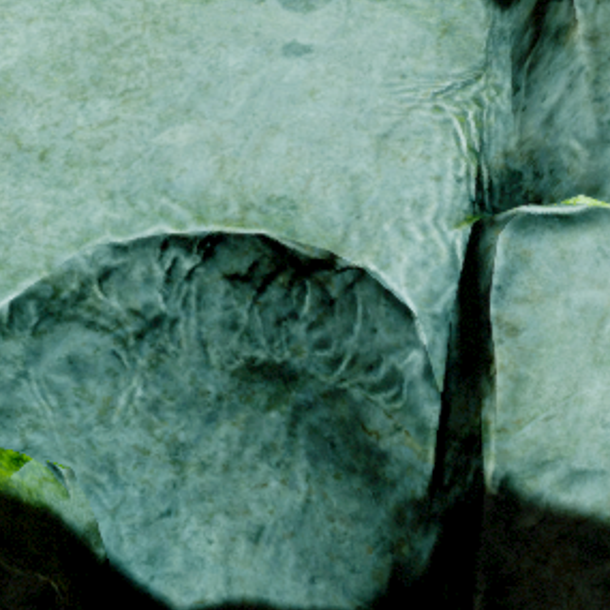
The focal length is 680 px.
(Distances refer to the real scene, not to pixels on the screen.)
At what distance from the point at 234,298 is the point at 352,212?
35 cm

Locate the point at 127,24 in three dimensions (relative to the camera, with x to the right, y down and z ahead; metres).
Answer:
(-0.45, -0.70, 2.04)

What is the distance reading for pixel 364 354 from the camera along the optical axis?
64.8 inches

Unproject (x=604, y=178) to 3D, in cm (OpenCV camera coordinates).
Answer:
(64, -25, 149)

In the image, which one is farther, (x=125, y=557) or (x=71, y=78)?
(x=71, y=78)

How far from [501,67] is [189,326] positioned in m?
1.01

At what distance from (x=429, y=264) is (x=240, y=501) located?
2.70 ft

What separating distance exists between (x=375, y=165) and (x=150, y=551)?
118cm

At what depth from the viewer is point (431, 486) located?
1526 millimetres

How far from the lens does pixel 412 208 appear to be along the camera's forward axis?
1.67 m

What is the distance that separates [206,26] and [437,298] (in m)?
0.98

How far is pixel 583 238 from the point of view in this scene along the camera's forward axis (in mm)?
1435

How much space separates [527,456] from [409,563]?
0.45 m

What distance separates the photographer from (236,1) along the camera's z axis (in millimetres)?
2051

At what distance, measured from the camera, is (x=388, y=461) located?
63.9 inches

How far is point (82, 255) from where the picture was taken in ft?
5.63

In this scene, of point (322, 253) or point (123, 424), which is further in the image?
point (123, 424)

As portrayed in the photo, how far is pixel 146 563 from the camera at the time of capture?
6.05ft

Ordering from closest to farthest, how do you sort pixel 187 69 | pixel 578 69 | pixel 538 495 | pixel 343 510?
pixel 538 495, pixel 578 69, pixel 343 510, pixel 187 69

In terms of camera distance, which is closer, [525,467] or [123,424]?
[525,467]

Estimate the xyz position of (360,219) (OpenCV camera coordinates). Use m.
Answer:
(0.14, -0.18, 1.68)

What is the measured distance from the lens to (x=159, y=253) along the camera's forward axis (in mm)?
1736

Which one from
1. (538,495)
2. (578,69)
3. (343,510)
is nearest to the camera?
(538,495)
